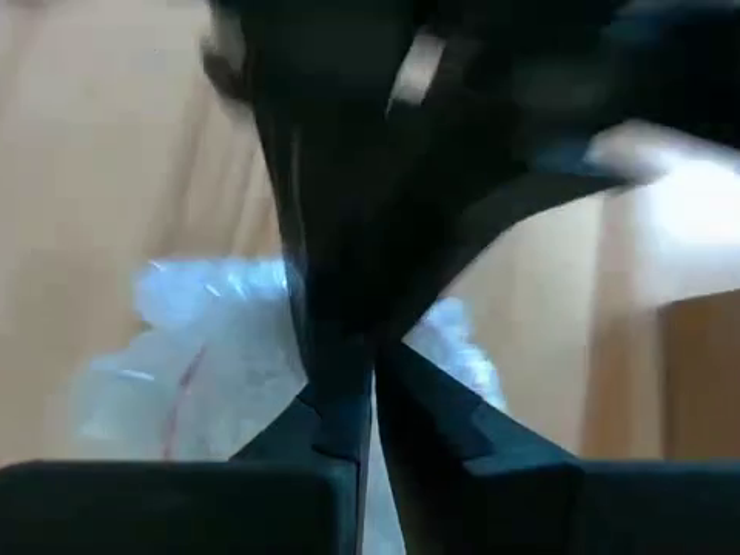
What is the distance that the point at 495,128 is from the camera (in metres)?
0.064

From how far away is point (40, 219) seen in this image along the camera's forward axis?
15.7 cm

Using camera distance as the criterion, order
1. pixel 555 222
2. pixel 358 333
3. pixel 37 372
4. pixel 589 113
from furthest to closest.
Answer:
pixel 555 222 → pixel 37 372 → pixel 358 333 → pixel 589 113

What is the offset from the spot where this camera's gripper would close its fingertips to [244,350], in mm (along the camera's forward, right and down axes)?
(54, -46, 5)

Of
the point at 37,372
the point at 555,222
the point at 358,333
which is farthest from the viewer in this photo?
the point at 555,222

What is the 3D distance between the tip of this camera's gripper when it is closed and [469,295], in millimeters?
94

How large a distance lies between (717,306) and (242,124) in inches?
8.43

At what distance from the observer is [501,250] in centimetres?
20.3

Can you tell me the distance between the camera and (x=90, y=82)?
16.7 cm

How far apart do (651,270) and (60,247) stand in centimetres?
23.0

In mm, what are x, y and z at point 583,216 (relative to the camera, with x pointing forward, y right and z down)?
(214, 89, -25)

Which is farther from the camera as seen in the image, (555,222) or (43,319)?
(555,222)

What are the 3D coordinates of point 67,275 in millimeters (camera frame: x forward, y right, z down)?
(157, -100, -1)

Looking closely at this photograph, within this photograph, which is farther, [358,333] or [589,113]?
[358,333]

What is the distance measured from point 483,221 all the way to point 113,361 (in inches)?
5.35

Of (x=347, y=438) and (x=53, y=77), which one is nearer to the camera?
(x=347, y=438)

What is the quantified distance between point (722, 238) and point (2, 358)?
0.952 feet

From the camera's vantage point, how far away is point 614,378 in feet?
0.681

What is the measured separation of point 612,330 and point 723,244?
7.4cm

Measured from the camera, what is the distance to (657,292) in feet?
0.718

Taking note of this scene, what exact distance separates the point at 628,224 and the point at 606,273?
0.025 m

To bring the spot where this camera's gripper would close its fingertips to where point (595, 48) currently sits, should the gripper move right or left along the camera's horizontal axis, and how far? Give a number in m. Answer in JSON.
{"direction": "right", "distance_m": 0.022}

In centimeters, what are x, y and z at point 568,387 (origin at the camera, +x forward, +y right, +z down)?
(20.1, 7.8, 4.3)

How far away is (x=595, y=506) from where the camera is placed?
0.035 meters

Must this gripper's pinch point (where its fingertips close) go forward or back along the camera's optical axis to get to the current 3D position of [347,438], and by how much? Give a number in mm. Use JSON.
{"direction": "back", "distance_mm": 47}

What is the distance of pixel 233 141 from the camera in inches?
7.02

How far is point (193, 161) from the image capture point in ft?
0.569
